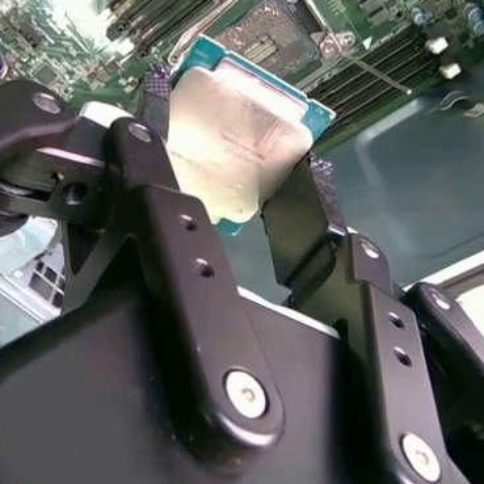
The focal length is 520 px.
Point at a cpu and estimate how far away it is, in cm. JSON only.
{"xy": [236, 144], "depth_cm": 14.5}
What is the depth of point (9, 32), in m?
0.330
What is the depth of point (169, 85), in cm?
13.9
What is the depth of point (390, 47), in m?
0.325
